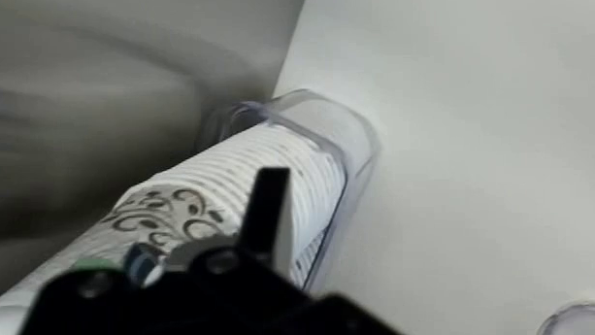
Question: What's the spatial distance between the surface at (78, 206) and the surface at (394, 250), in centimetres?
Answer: It comes to 26.9 cm.

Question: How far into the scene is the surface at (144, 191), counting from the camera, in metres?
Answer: Roughly 0.357 m.

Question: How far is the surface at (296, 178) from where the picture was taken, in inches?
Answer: Approximately 16.4 in.

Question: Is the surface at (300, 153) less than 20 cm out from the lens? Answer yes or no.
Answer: no

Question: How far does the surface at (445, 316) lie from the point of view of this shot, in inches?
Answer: It's about 22.4 in away.

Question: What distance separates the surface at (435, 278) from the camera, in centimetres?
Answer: The depth is 56.3 cm.

